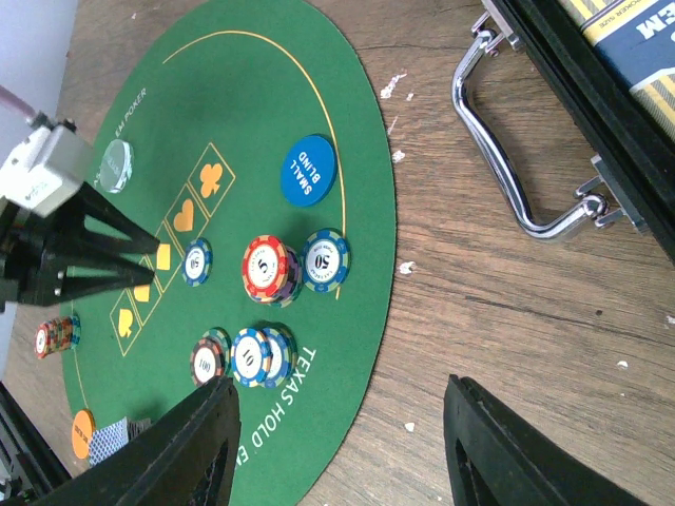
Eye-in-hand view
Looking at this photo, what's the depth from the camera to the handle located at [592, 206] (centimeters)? 16 centimeters
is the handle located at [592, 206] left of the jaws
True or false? false
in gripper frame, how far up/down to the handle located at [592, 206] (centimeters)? up by 2 centimeters
